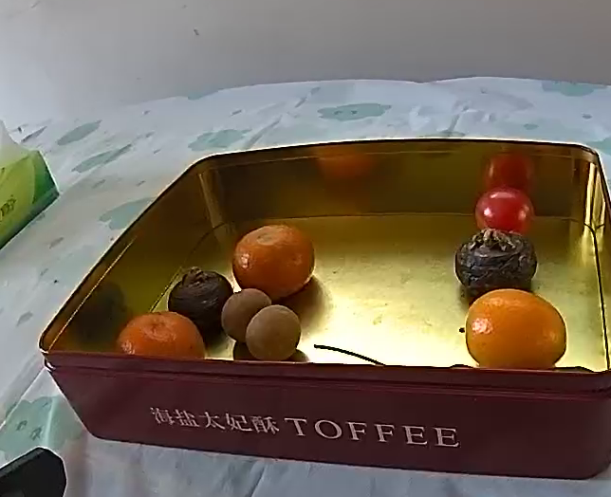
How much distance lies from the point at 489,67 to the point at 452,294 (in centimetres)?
46.9

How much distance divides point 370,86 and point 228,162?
26.4cm

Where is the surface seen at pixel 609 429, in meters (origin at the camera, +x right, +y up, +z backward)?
(0.096, -0.056, -0.161)

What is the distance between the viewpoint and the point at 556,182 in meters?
0.298

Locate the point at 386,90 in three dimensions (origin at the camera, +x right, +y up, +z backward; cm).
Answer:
(7.1, 15.6, -55.8)

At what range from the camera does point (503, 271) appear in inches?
9.93

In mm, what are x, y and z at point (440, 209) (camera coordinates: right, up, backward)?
(77, 24, -334)

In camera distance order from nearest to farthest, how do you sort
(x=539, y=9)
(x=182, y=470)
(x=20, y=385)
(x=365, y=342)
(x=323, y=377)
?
1. (x=323, y=377)
2. (x=182, y=470)
3. (x=365, y=342)
4. (x=20, y=385)
5. (x=539, y=9)

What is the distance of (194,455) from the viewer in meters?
0.228

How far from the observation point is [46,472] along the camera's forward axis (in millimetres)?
148

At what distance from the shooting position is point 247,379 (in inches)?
7.59

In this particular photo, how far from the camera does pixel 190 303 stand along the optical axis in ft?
0.944

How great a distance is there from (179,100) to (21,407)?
0.481 metres

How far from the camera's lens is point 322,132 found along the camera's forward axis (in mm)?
499

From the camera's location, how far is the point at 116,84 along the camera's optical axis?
0.931 m

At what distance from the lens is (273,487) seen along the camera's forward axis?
0.672 ft

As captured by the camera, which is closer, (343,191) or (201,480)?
(201,480)

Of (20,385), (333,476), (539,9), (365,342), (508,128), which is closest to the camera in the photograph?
(333,476)

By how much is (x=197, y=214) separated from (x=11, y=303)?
0.517ft

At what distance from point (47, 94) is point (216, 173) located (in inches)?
32.67

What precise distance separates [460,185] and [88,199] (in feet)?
1.123

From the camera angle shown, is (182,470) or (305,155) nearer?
(182,470)

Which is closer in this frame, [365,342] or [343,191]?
[365,342]
